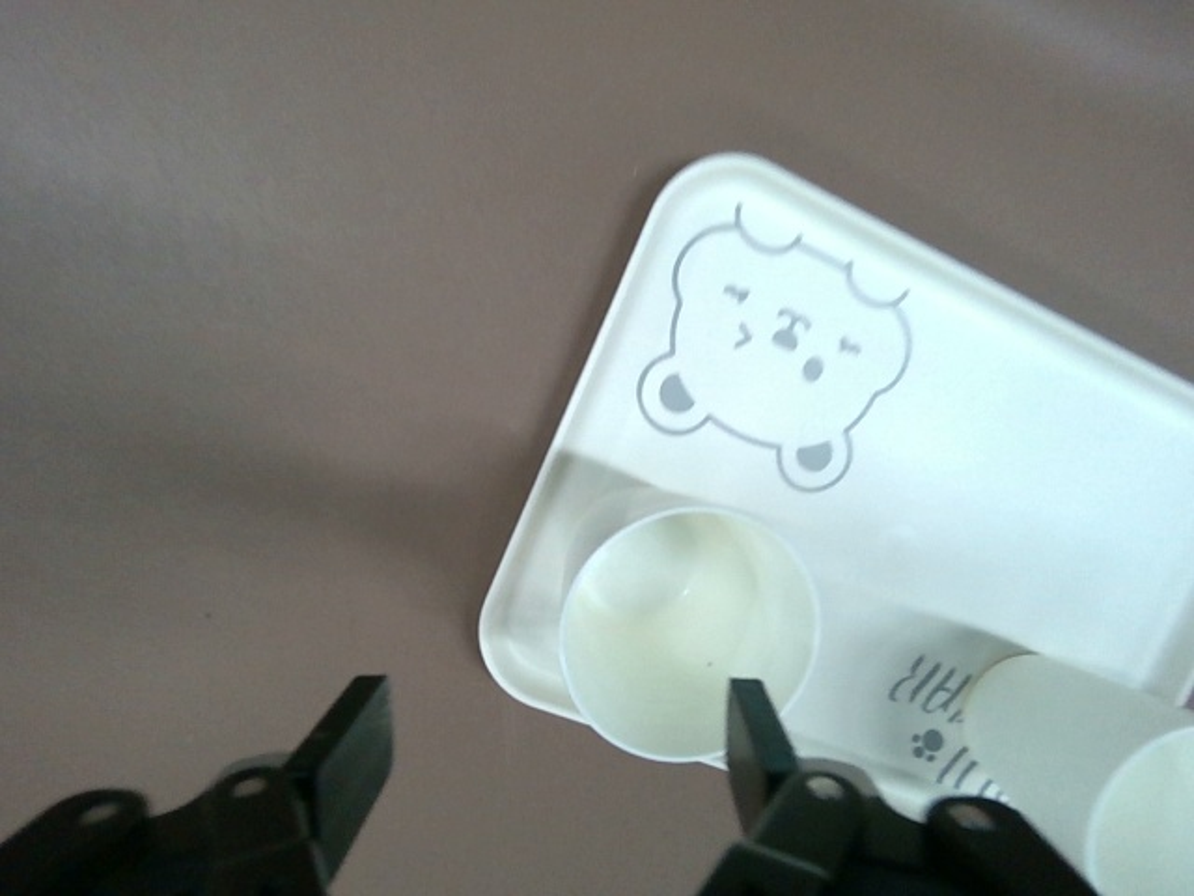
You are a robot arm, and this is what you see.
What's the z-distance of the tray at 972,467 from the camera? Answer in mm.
302 millimetres
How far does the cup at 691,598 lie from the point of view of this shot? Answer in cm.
28.5 centimetres
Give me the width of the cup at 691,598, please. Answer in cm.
9.1 centimetres
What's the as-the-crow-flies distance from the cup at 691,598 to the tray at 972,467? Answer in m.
0.132 metres
